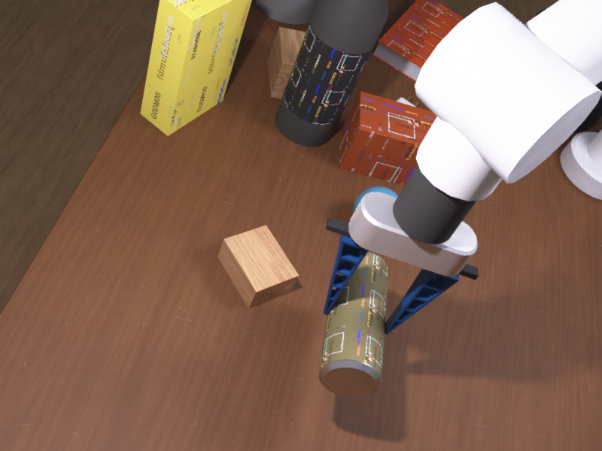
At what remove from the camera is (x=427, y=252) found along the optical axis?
54.9 cm

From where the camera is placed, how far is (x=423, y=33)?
106.0cm

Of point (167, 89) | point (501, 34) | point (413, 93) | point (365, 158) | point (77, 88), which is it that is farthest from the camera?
point (77, 88)

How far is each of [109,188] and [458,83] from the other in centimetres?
43.7

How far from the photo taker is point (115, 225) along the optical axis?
2.405ft

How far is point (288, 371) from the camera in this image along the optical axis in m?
0.69

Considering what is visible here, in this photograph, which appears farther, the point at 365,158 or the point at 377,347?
the point at 365,158

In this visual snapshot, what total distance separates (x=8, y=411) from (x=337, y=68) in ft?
1.55

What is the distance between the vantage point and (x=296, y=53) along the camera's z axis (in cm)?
88.8

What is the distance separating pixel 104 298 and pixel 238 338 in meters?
0.13

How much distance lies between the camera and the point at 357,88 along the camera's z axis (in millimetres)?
980

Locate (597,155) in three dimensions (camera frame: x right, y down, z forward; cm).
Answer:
(40.2, -9.5, 97.1)

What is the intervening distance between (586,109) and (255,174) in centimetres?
44.4

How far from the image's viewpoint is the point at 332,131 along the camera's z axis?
0.89m

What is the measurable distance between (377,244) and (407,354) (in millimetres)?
233

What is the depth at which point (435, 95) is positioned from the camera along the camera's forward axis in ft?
1.51

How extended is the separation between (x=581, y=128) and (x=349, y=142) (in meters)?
0.42

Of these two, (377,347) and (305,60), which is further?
(305,60)

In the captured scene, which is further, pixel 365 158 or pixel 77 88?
pixel 77 88

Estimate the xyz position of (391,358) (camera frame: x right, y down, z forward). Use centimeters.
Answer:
(9.3, 13.6, 73.6)

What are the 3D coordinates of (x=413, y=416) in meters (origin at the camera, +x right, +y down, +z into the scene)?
(0.110, 0.187, 0.703)

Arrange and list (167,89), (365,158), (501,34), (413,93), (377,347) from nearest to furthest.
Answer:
1. (501,34)
2. (377,347)
3. (167,89)
4. (365,158)
5. (413,93)

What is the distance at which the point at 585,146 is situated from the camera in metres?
1.00
